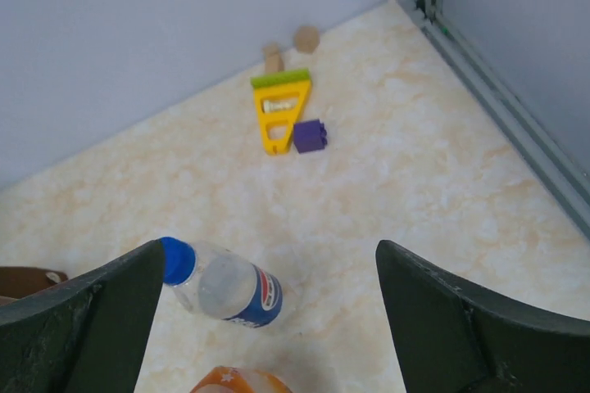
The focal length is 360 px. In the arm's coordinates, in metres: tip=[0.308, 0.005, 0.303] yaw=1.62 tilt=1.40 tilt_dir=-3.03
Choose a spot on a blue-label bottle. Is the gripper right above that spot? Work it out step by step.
Blue-label bottle: at (239, 288)
Spot straight below the gripper: (364, 342)
Offset right in the image ≈ -0.076 m
Offset up in the image ≈ 0.025 m
Image right, in the arm's axes = (cos(yaw), sin(yaw)) = (cos(1.62), sin(1.62)) = (-0.049, 0.999)
Image up, in the arm's axes = (-sin(yaw), cos(yaw)) = (-0.999, -0.049)
Move = offset right × image right + offset up × image up = -0.076 × (-0.049, 0.999) + 0.025 × (-0.999, -0.049) = (-0.021, -0.077) m
Goal = tip + move = (0.308, 0.005) + (-0.021, -0.077) = (0.287, -0.072) m
Distance to move = √((-0.021)² + (-0.077)²) = 0.080 m
Lined up (within 0.02 m)? 0.080 ≥ 0.02, so no
